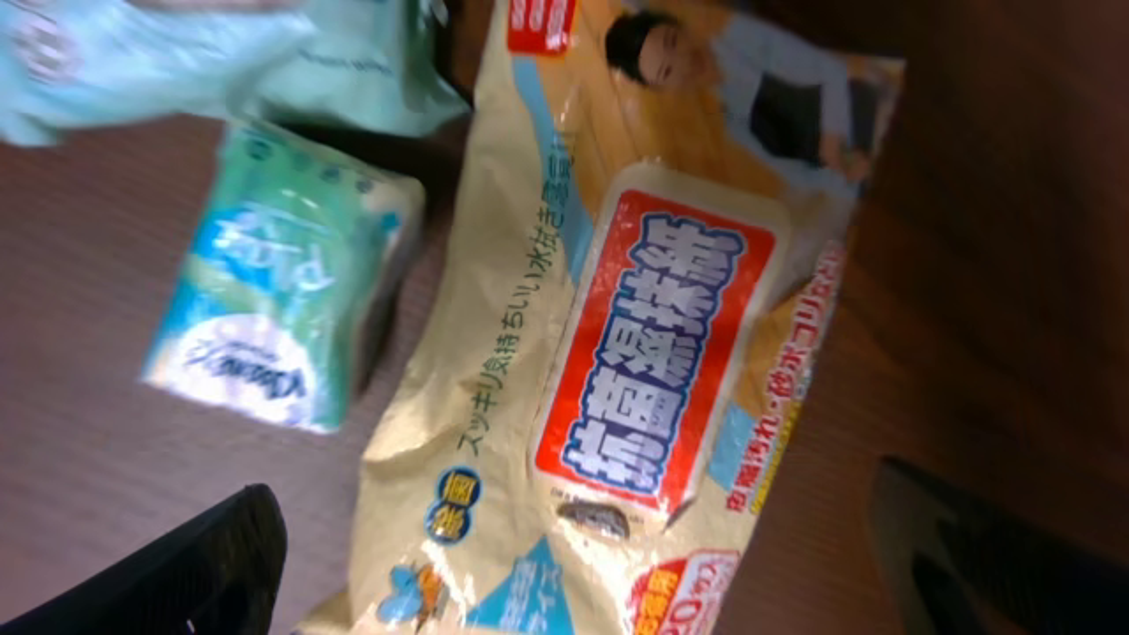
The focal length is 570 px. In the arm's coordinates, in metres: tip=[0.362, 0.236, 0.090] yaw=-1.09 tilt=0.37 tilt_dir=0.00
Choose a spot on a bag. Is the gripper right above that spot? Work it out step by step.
Bag: pixel (112, 62)
Going straight down, the gripper lands at: (519, 420)
Error right in the image ≈ -0.094 m
Error up in the image ≈ 0.088 m
Image right, in the arm's axes = (cos(yaw), sin(yaw)) = (cos(-1.09), sin(-1.09)) = (0.462, -0.887)
Image up, in the arm's axes = (-sin(yaw), cos(yaw)) = (0.887, 0.462)
Move = error right × image right + error up × image up = -0.094 × (0.462, -0.887) + 0.088 × (0.887, 0.462) = (0.035, 0.124) m
New position = tip + move = (0.362, 0.236) + (0.035, 0.124) = (0.397, 0.360) m
Distance to move = √(0.035² + 0.124²) = 0.129 m
Lined up (within 0.02 m)? 0.129 ≥ 0.02, so no
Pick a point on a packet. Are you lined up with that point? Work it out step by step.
Packet: pixel (307, 230)
Going straight down, the gripper lands at: (519, 420)
Error right in the image ≈ -0.052 m
Error up in the image ≈ 0.051 m
Image right, in the arm's axes = (cos(yaw), sin(yaw)) = (cos(-1.09), sin(-1.09)) = (0.462, -0.887)
Image up, in the arm's axes = (-sin(yaw), cos(yaw)) = (0.887, 0.462)
Move = error right × image right + error up × image up = -0.052 × (0.462, -0.887) + 0.051 × (0.887, 0.462) = (0.021, 0.070) m
New position = tip + move = (0.362, 0.236) + (0.021, 0.070) = (0.383, 0.306) m
Distance to move = √(0.021² + 0.070²) = 0.073 m
Lined up (within 0.02 m)? 0.073 ≥ 0.02, so no
